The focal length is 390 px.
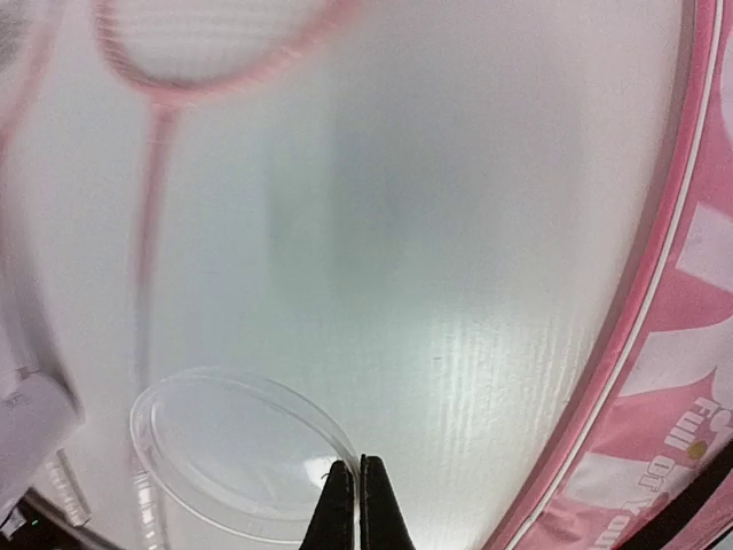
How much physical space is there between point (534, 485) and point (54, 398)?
366 mm

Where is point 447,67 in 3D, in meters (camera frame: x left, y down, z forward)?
(-0.037, -0.086, 0.144)

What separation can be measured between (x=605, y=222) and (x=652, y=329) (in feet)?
0.160

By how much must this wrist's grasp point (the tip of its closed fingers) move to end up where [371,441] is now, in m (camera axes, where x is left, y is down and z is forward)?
(-0.008, 0.035, 0.102)

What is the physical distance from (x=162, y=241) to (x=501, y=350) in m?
0.185

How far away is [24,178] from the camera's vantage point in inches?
9.17

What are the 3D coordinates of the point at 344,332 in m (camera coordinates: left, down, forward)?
(0.007, 0.027, 0.184)

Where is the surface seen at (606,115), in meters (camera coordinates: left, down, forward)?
(-0.102, -0.066, 0.130)

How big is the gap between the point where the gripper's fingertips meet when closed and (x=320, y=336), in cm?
9.9

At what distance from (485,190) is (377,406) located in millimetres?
114

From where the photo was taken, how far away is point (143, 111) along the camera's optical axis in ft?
0.614

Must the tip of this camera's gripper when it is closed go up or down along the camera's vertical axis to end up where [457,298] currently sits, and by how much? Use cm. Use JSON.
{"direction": "up", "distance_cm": 4.2}

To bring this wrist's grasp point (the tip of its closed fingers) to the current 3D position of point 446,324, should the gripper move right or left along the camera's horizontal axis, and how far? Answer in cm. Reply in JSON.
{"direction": "right", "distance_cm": 3.9}

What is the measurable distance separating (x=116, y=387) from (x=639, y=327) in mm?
323

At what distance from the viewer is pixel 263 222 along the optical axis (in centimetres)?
18.2

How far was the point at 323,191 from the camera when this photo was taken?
17.1cm

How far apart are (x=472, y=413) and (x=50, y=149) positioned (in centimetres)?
32.3

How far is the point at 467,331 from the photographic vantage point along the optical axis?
168mm

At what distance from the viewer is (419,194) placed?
160 millimetres

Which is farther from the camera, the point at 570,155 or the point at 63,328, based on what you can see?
the point at 63,328

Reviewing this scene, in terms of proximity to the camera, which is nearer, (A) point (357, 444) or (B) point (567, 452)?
(B) point (567, 452)

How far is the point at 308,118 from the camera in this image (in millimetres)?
165

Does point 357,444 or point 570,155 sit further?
point 357,444

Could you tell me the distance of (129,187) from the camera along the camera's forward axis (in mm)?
201

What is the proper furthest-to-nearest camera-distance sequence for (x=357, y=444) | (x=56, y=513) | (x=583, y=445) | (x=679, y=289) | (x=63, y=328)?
(x=56, y=513), (x=63, y=328), (x=357, y=444), (x=583, y=445), (x=679, y=289)

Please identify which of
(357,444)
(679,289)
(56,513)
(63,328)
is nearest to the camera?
(679,289)

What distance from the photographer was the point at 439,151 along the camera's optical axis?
0.504 feet
